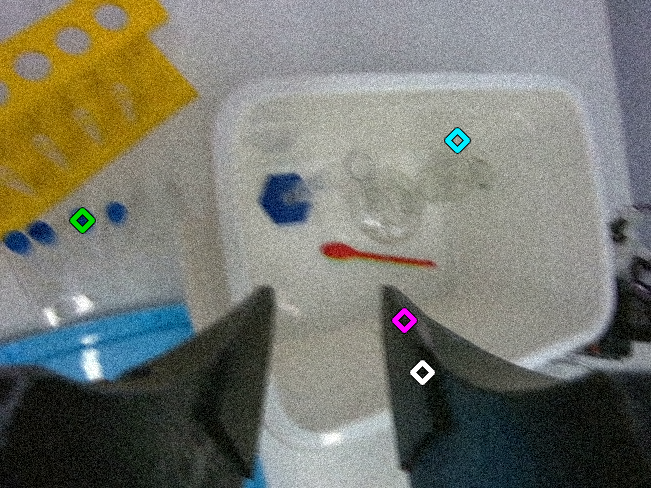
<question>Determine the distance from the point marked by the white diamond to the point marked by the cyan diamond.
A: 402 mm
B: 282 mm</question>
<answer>A</answer>
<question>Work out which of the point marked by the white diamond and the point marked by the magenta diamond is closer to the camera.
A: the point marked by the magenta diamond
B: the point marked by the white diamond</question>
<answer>B</answer>
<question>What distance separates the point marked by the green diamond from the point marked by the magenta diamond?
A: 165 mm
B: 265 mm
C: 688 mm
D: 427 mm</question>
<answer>B</answer>
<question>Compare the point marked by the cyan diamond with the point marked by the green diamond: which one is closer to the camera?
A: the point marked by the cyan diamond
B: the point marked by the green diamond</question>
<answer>B</answer>
